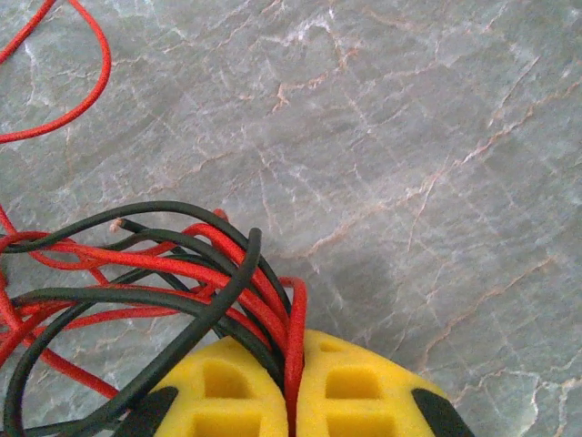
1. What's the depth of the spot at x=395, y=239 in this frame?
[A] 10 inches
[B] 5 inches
B
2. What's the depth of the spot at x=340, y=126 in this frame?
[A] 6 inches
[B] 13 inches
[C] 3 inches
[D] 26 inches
A
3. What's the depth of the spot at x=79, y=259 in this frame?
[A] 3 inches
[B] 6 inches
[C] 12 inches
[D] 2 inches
B
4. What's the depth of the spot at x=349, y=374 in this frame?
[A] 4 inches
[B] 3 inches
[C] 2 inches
B
